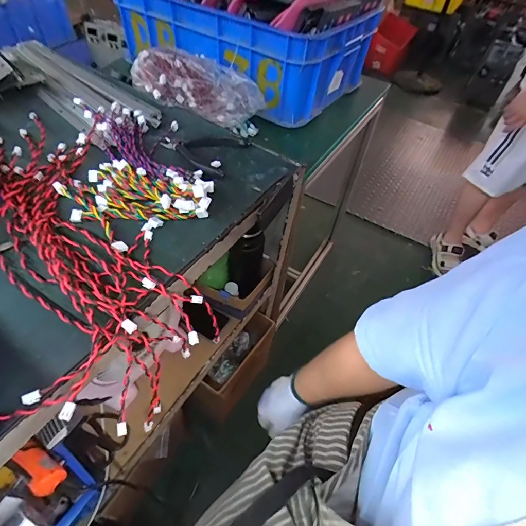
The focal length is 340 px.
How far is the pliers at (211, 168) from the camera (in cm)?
60.4
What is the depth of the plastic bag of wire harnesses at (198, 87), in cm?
72.0
